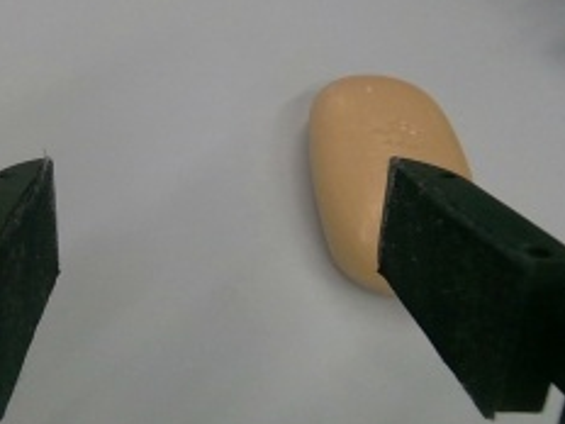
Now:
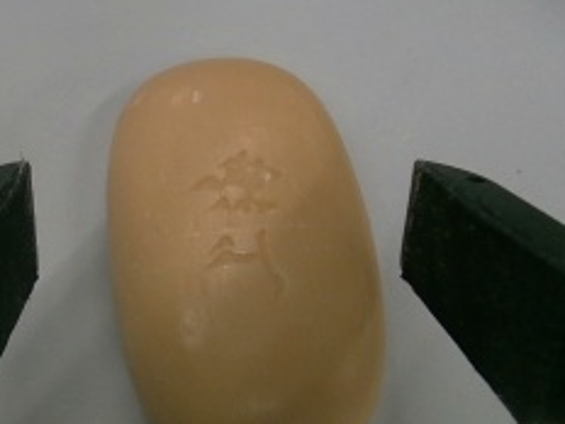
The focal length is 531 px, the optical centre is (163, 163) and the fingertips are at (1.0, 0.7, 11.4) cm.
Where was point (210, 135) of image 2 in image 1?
[370, 123]
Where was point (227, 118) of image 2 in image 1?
[380, 115]
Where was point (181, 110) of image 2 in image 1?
[350, 107]
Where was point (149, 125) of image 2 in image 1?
[331, 113]
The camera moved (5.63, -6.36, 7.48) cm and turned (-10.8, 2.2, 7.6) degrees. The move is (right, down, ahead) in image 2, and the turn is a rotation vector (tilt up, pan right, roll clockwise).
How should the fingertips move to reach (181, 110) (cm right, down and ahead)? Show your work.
Match in image 1: (350, 107)
Lens distortion: small
Corrected for the turn = (350, 107) rotated by (10.8, -2.2, -7.6) degrees = (319, -20)
Shift in x = 319 − 181 = 138 px
Pixels from centre = 319 − 163 = 156 px
Depth = (focal length × move right − pixels from centre × move ahead) ÷ shift = (531 × 5.63 − 156 × 7.48) ÷ 138 = (2989.53 − 1166.88) ÷ 138 = 1822.65 ÷ 138 = 13.2 cm
Right of the camera = (x − centre x) × depth ÷ focal length = (181 − 163) × 13.2 ÷ 531 = 0.4 cm
Down from the camera = (y − centre y) × depth ÷ focal length = (110 − 163) × 13.2 ÷ 531 = -1.3 cm
Offset = (right, down, depth) − fingertips = (0.4, -1.3, 13.2) − (1.0, 0.7, 11.4) = (-0.6, -2.0, 1.8) cm
Would closing now pinch that exact spot? no
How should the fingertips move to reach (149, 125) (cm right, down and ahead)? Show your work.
Match in image 1: (331, 113)
Lens distortion: small
Corrected for the turn = (331, 113) rotated by (10.8, -2.2, -7.6) degrees = (300, -11)
Shift in x = 300 − 149 = 151 px
Pixels from centre = 300 − 163 = 137 px
Depth = (focal length × move right − pixels from centre × move ahead) ÷ shift = (531 × 5.63 − 137 × 7.48) ÷ 151 = (2989.53 − 1024.76) ÷ 151 = 1964.77 ÷ 151 = 13.0 cm
Right of the camera = (x − centre x) × depth ÷ focal length = (149 − 163) × 13.0 ÷ 531 = -0.3 cm
Down from the camera = (y − centre y) × depth ÷ focal length = (125 − 163) × 13.0 ÷ 531 = -0.9 cm
Offset = (right, down, depth) − fingertips = (-0.3, -0.9, 13.0) − (1.0, 0.7, 11.4) = (-1.3, -1.6, 1.6) cm
Would closing now pinch that exact spot? no
